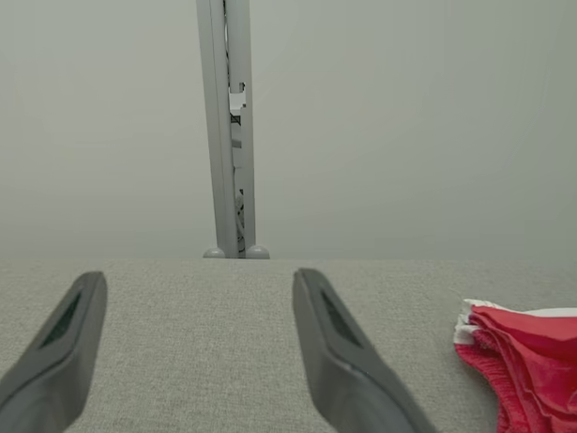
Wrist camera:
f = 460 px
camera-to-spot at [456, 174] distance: 709 mm
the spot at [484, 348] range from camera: 305 mm
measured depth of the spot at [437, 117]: 677 mm
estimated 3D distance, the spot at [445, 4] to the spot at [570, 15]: 147 mm
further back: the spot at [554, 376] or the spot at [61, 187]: the spot at [61, 187]
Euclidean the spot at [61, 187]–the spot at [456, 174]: 593 mm
